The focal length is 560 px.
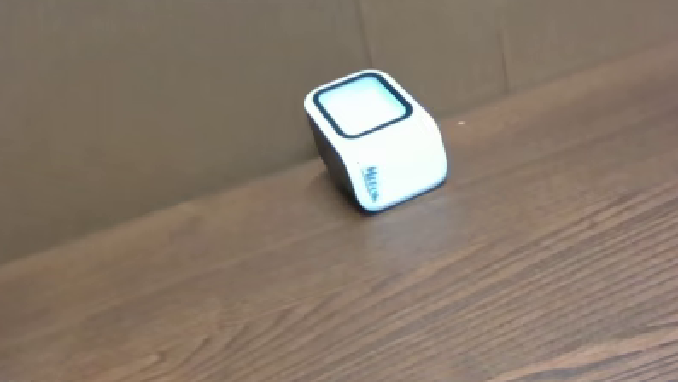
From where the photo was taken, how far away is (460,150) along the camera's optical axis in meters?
0.555

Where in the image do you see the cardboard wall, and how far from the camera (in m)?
(99, 55), 0.560 m

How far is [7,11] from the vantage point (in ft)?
1.730

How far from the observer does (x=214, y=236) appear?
1.738ft

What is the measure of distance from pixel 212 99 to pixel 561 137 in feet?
1.156

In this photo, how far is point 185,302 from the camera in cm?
44.0

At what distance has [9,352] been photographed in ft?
1.447

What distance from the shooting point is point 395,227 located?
462 millimetres

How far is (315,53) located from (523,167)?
0.248 m

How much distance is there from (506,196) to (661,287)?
149 mm

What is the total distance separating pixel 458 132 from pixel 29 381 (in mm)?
456

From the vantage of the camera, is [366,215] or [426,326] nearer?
[426,326]

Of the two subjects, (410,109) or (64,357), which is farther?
(410,109)

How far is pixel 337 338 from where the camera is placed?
36.1cm

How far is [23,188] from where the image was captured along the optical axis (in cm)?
60.7

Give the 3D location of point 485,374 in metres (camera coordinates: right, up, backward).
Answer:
(0.081, -0.102, -0.307)

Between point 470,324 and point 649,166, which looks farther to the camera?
point 649,166

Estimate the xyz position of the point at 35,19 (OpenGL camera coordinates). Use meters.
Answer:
(-0.299, 0.169, -0.535)
